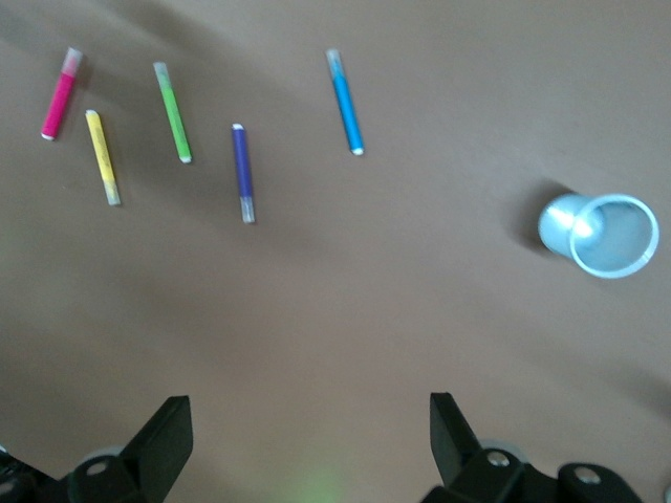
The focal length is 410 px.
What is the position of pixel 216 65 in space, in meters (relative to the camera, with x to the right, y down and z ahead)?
(-0.162, -0.250, 0.536)

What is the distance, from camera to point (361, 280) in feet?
1.895

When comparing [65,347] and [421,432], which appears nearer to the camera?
[421,432]

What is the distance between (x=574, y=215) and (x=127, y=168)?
587 mm

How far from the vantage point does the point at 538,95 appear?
1.635ft

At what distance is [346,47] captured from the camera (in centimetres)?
51.3

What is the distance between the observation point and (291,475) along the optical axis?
667mm

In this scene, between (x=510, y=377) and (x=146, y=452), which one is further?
(x=510, y=377)

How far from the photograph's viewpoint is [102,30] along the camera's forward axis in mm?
543

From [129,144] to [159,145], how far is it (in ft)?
0.151

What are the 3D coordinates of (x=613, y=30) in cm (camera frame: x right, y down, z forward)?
(32.5, -26.2, 47.3)

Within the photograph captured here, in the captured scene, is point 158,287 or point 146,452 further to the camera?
point 158,287

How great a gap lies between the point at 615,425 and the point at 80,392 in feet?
2.772

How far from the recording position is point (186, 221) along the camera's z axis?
1.935ft

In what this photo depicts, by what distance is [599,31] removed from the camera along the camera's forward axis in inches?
18.72

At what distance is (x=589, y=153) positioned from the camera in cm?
50.6

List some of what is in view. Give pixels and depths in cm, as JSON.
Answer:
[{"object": "blue marker", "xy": [345, 102], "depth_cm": 51.8}, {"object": "blue cup", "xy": [603, 234], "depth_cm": 51.0}]

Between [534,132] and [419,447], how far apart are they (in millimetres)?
485
